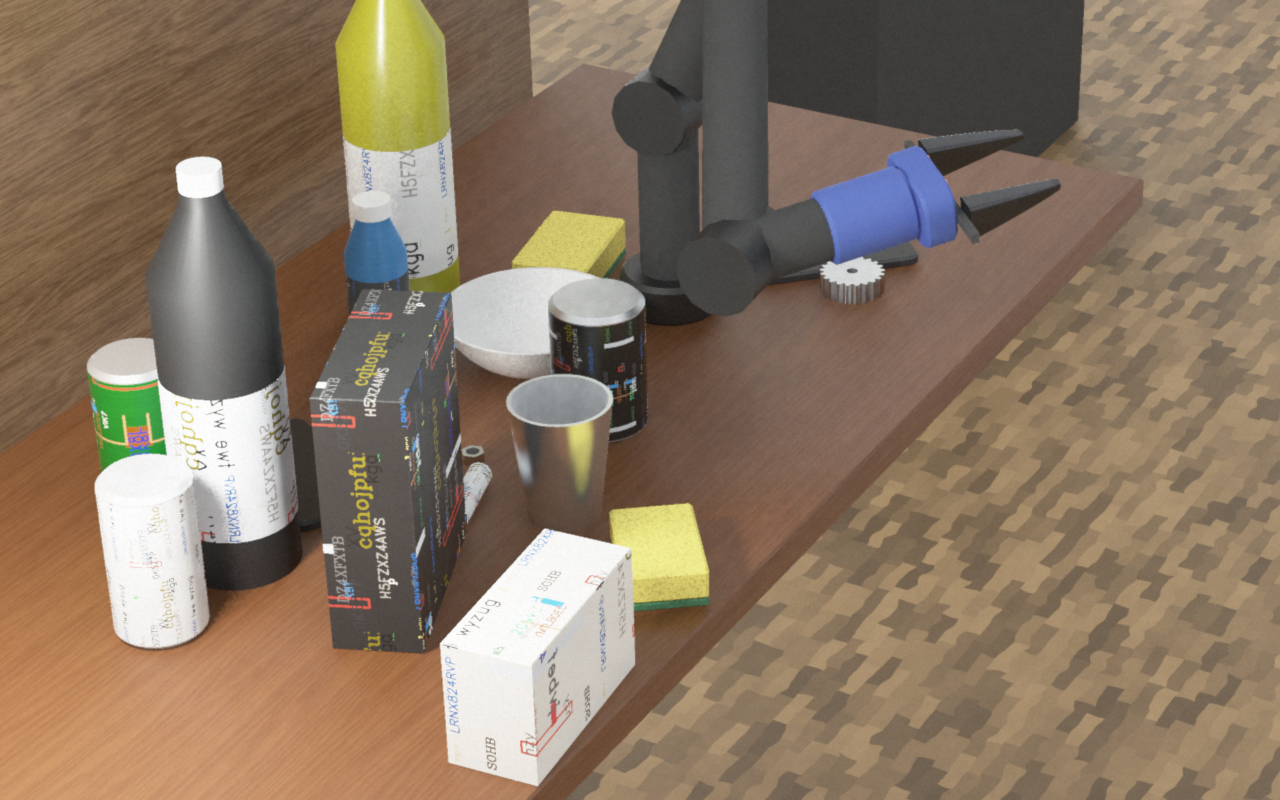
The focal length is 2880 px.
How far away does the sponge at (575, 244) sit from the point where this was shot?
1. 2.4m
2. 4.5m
1
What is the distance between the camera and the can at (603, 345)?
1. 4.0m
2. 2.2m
2
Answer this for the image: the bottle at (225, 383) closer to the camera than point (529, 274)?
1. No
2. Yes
2
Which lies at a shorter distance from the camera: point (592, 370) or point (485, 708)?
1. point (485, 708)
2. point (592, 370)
1
